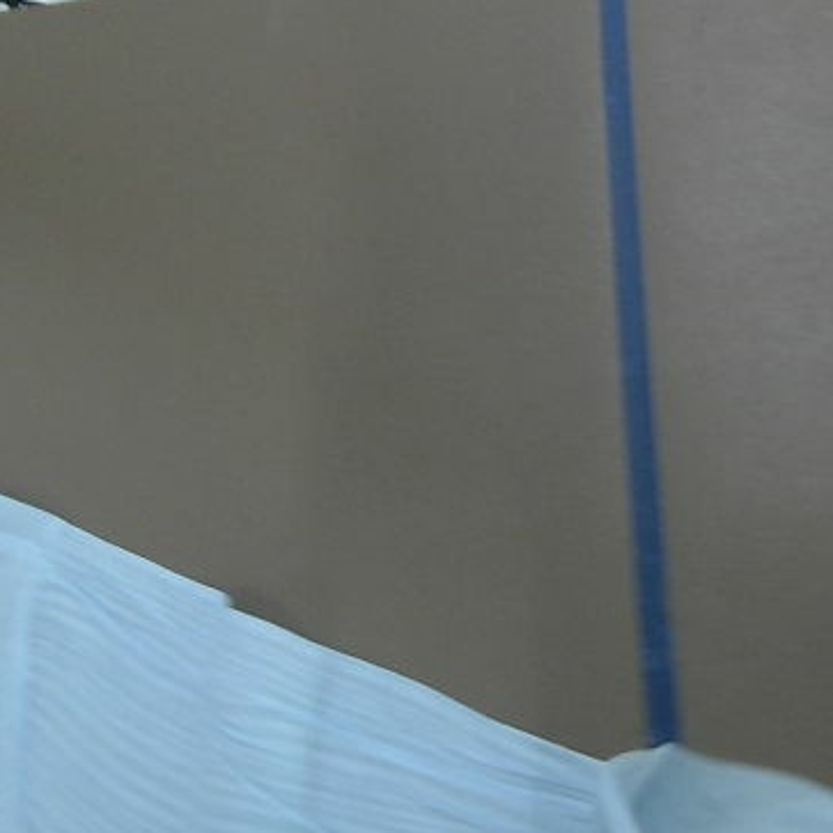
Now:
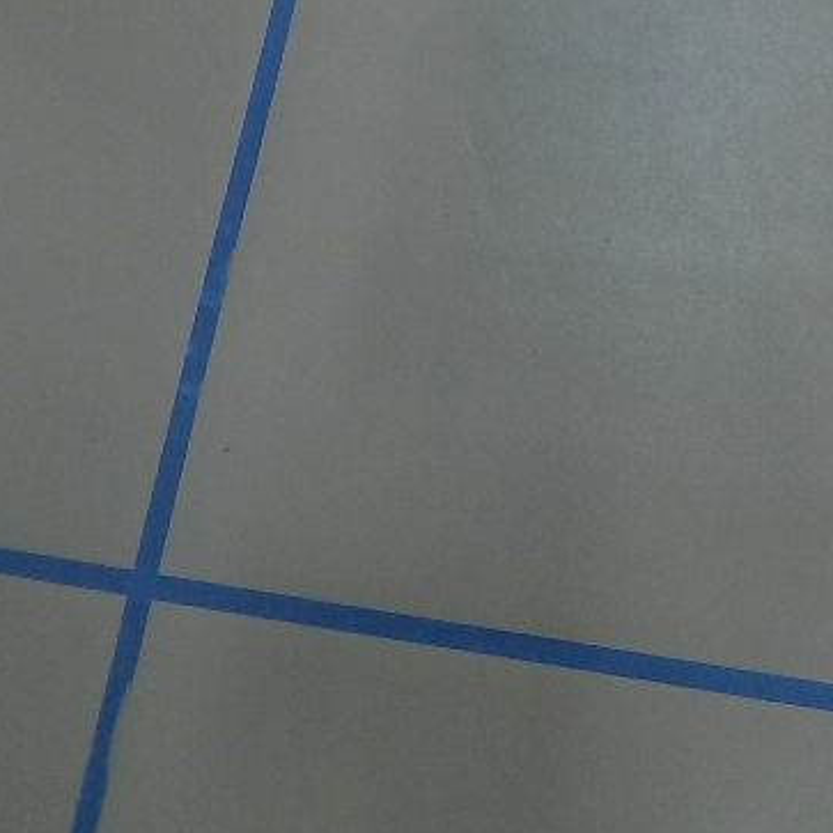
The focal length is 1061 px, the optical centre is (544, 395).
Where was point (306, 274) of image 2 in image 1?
[773, 594]
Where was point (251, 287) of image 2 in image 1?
[704, 629]
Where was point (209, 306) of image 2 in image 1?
[655, 666]
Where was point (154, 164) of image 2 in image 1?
[527, 489]
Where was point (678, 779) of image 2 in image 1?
out of view
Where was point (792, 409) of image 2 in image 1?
out of view
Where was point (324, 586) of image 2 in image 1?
out of view
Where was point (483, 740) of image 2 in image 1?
out of view
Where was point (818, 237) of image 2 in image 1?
out of view
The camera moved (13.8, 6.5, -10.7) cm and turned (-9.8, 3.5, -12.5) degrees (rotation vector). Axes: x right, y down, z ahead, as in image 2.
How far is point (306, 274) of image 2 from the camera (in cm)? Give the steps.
In image 1: (773, 594)
Lens distortion: small
Corrected for the turn = (773, 594) rotated by (9.8, -3.5, 12.5) degrees = (675, 447)
Shift in x = 675 - 306 = 369 px
Pixels from centre = 675 - 544 = 131 px
Depth = (focal length × move right - pixels from centre × move ahead) / shift = (1061 × 13.8 - 131 × (-10.7)) / 369 = (14641.8 - (-1401.7)) / 369 = 16043.5 / 369 = 43.5 cm
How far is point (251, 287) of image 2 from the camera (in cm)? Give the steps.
In image 1: (704, 629)
Lens distortion: small
Corrected for the turn = (704, 629) rotated by (9.8, -3.5, 12.5) degrees = (602, 465)
Shift in x = 602 - 251 = 351 px
Pixels from centre = 602 - 544 = 58 px
Depth = (focal length × move right - pixels from centre × move ahead) / shift = (1061 × 13.8 - 58 × (-10.7)) / 351 = (14641.8 - (-620.6)) / 351 = 15262.4 / 351 = 43.5 cm
